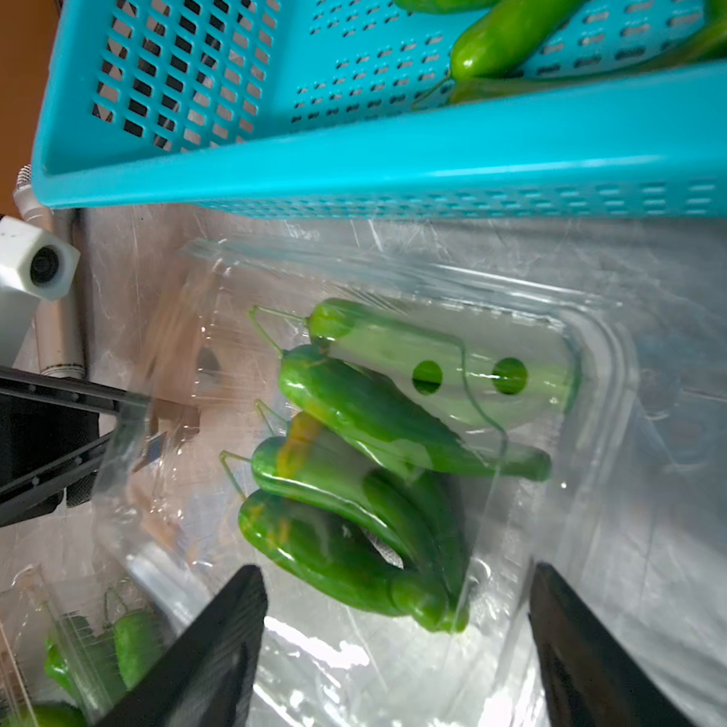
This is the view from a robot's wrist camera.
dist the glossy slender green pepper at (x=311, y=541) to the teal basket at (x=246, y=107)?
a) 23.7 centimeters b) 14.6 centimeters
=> a
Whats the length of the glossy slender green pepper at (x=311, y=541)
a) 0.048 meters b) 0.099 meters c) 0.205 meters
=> b
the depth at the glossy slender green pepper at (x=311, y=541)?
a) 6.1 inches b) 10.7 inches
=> a
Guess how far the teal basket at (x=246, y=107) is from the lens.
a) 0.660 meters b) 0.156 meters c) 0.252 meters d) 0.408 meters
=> c
